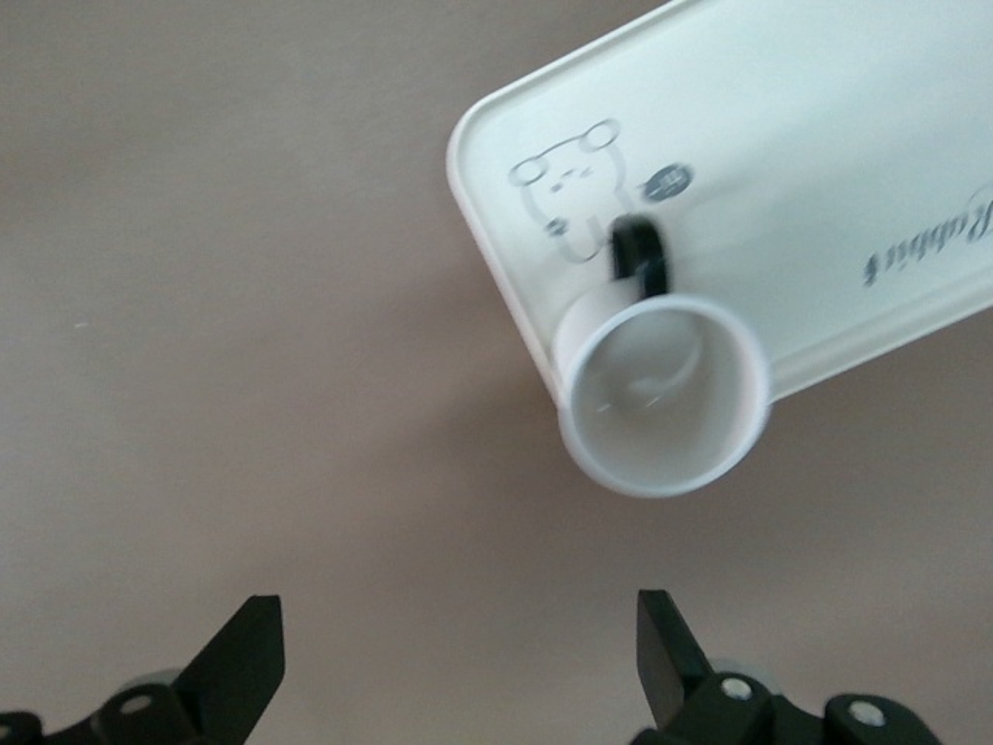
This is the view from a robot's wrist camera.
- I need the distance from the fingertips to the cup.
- 229 millimetres from the fingertips.
